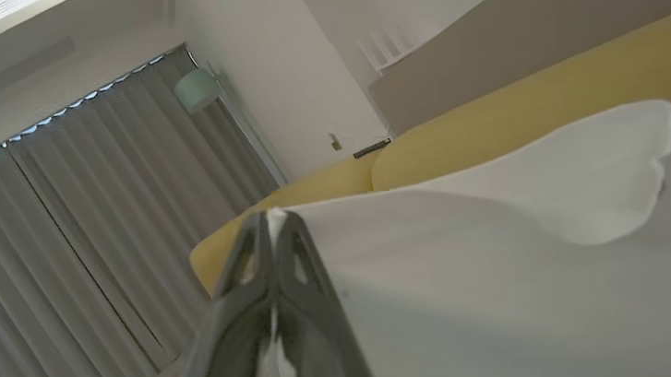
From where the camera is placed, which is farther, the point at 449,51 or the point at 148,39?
the point at 148,39

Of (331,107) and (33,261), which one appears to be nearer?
(331,107)

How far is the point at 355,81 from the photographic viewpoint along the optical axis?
1824 mm

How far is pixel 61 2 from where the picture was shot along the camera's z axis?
2.418 meters

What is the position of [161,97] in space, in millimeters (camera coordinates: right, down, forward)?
(-1357, -718, 3363)

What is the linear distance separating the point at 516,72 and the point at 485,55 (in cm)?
9.6

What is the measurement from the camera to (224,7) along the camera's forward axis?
2.419 m

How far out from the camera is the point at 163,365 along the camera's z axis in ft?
10.357

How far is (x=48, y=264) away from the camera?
9.723 feet

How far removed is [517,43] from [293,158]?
1.914 metres

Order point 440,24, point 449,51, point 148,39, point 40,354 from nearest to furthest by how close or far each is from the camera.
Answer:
point 449,51 → point 440,24 → point 40,354 → point 148,39

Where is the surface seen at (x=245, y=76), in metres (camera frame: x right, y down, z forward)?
(-0.561, -0.709, 2.775)

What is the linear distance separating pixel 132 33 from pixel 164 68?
0.352m

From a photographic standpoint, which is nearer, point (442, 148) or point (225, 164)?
point (442, 148)

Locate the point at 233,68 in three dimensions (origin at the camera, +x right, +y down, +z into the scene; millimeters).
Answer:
(-659, -783, 2863)

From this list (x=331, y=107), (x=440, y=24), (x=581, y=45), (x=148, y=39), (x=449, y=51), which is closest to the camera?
(x=581, y=45)

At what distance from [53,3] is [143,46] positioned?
93.7 cm

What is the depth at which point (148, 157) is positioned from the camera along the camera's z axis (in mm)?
3276

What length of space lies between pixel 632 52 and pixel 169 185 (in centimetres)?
309.4

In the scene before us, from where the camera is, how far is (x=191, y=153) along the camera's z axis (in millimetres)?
3393

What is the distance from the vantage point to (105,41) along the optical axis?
3.153 metres

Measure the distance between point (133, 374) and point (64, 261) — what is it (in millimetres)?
968

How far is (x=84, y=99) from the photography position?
3.160 meters
